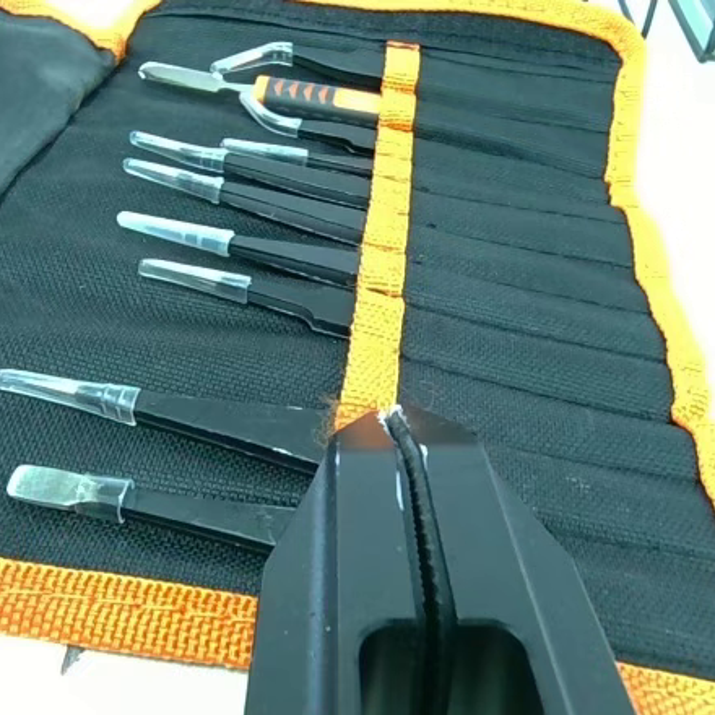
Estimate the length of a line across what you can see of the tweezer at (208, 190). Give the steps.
Actual size ~ 5.9 cm
Edges: (125, 169), (363, 229)
Size in the image = sqrt((363 - 125)**2 + (229 - 169)**2) = 245 px
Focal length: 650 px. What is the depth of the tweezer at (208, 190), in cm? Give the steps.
Depth = focal length * actual size / size in the image = 650 * 5.9 / 245 = 15.7 cm
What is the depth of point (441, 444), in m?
0.08
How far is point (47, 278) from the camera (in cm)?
12.9
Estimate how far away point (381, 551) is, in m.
0.06
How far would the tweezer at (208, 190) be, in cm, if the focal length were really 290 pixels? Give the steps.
Depth = focal length * actual size / size in the image = 290 * 5.9 / 245 = 7.0 cm
